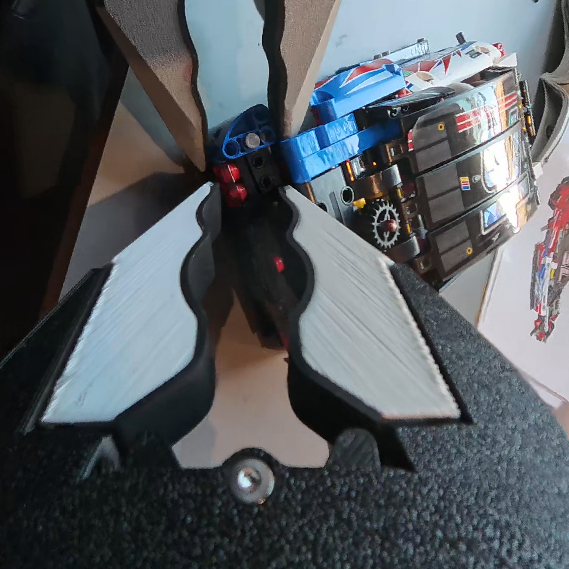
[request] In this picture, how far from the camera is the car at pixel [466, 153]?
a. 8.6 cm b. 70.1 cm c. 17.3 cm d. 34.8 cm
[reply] c. 17.3 cm
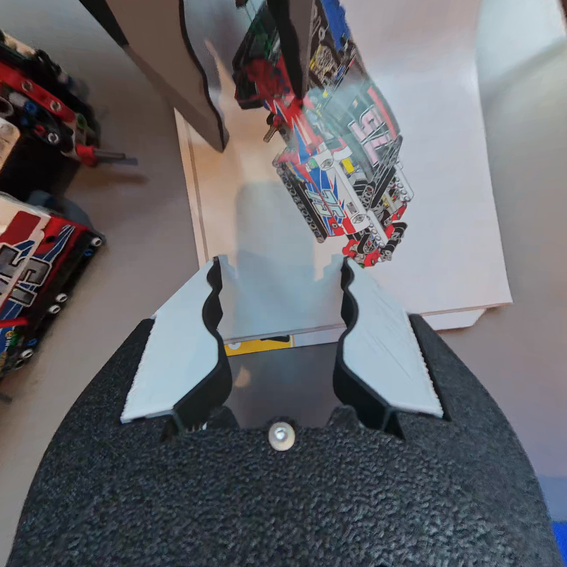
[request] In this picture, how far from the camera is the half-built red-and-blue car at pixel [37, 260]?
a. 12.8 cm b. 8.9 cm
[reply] a. 12.8 cm
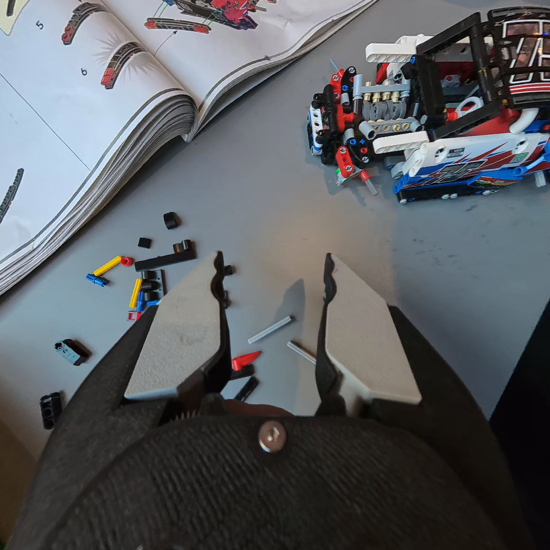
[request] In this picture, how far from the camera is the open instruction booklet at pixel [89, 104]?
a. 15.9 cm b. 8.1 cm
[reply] a. 15.9 cm
